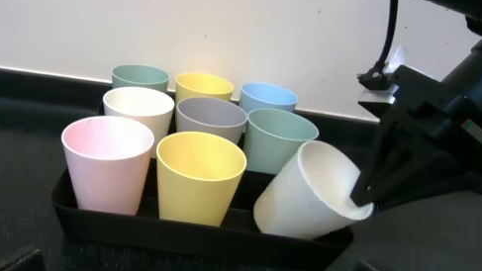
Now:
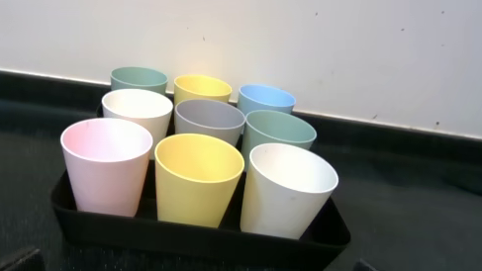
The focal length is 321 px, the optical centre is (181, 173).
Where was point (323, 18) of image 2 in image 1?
[325, 16]
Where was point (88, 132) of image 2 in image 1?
[89, 129]
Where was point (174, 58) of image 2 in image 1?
[176, 56]
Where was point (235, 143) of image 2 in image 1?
[236, 142]
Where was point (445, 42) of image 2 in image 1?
[449, 39]
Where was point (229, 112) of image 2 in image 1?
[230, 110]
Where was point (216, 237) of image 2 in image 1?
[217, 236]
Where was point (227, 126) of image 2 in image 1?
[229, 124]
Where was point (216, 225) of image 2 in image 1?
[218, 224]
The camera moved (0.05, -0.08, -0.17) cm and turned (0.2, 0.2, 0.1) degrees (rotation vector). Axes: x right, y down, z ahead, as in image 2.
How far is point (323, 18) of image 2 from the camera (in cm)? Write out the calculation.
In image 1: (325, 16)
Lens distortion: small
With the camera's turn undone = (325, 16) rotated by (-0.2, -0.2, -0.1) degrees = (323, 17)
Parallax in y = 17 - 18 = -1 px, too small to triangulate
Estimated depth: about 43.8 cm
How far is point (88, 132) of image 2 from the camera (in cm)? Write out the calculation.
In image 1: (89, 129)
Lens distortion: small
With the camera's turn undone = (89, 129) rotated by (-0.2, -0.2, -0.1) degrees = (88, 130)
Parallax in y = 130 - 132 = -2 px, too small to triangulate
Estimated depth: about 30.0 cm
